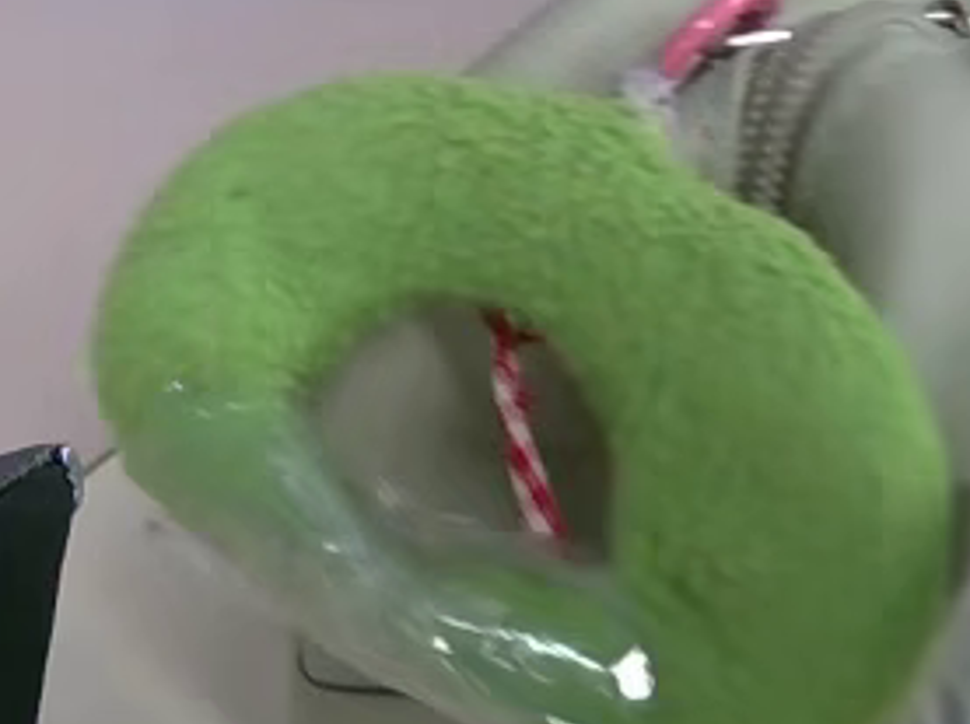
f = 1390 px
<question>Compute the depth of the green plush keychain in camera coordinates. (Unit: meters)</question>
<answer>0.113</answer>
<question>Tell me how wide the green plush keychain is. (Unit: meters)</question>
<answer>0.049</answer>
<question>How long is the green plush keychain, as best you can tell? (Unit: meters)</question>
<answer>0.076</answer>
